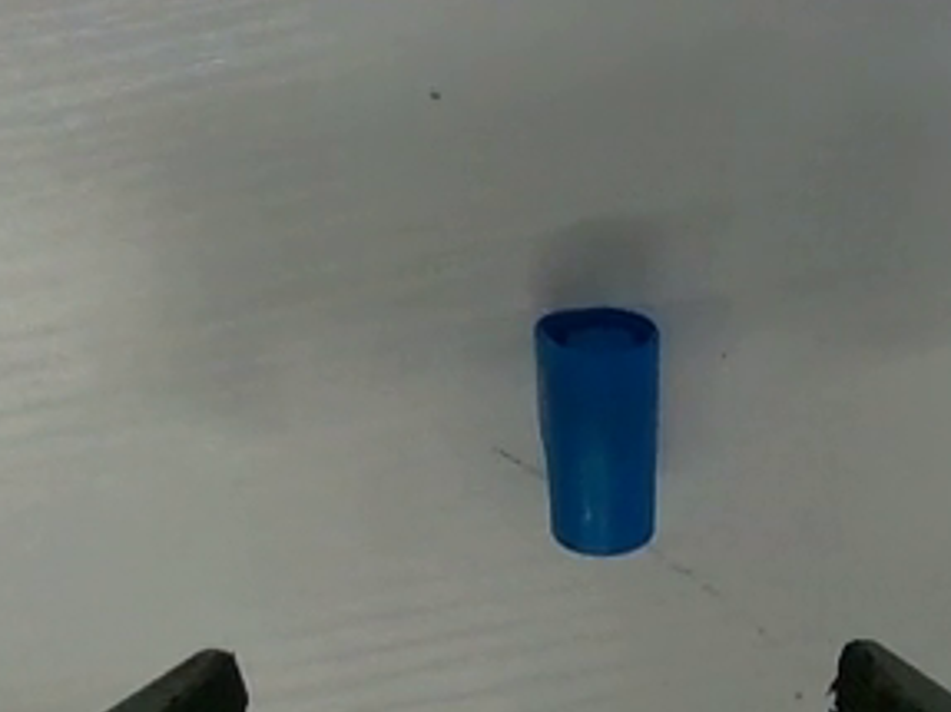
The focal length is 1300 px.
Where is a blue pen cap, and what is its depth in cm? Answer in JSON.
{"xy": [601, 356], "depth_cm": 16.5}
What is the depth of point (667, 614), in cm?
20.7
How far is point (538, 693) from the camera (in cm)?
21.2
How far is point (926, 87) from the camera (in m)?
0.17
